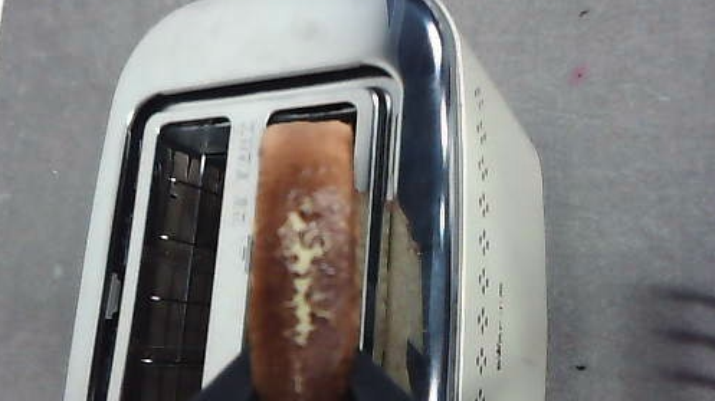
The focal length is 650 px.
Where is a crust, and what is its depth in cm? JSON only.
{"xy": [305, 260], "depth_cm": 10.0}
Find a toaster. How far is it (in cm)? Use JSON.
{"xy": [261, 29], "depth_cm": 25.5}
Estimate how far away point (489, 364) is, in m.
0.232
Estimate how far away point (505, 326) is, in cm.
25.2
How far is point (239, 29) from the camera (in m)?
0.261
